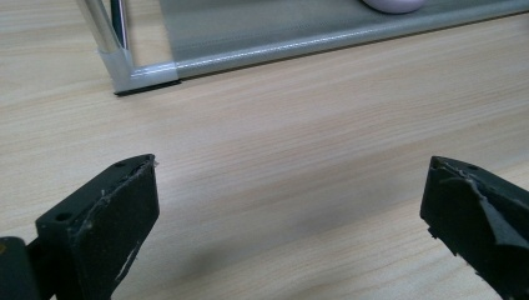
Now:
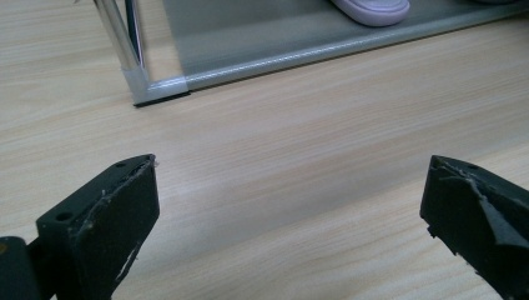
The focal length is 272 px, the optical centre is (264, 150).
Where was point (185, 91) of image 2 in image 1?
[174, 80]
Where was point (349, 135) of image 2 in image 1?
[360, 138]
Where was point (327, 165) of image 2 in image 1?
[335, 173]
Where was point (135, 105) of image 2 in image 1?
[116, 94]
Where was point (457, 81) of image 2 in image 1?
[478, 80]
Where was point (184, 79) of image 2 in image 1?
[173, 65]
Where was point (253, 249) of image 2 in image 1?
[250, 271]
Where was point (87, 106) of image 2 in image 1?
[60, 93]
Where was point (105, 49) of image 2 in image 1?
[83, 24]
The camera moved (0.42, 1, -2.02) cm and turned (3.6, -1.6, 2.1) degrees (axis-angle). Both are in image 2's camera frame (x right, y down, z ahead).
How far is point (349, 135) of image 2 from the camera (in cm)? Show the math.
Same point in image 1: (360, 138)
Lens distortion: small
With the camera's turn undone = (360, 138) rotated by (-3.6, 1.6, -2.1) degrees = (368, 151)
Disparity in x = 368 − 349 = 19 px
Pixels from centre = 368 − 264 = 104 px
Depth = (focal length × move right − pixels from centre × move ahead) ÷ disparity = (272 × 0.42 − 104 × (-2.02)) ÷ 19 = (114.24 − (-210.08)) ÷ 19 = 324.32 ÷ 19 = 17.1 cm
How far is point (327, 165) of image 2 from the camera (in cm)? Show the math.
Same point in image 1: (335, 173)
Lens distortion: small
With the camera's turn undone = (335, 173) rotated by (-3.6, 1.6, -2.1) degrees = (345, 188)
Disparity in y = 188 − 165 = 23 px
Pixels from centre = 188 − 150 = 38 px
Depth = (focal length × move down − pixels from centre × move ahead) ÷ disparity = (272 × 1 − 38 × (-2.02)) ÷ 23 = (272 − (-76.76)) ÷ 23 = 348.76 ÷ 23 = 15.2 cm
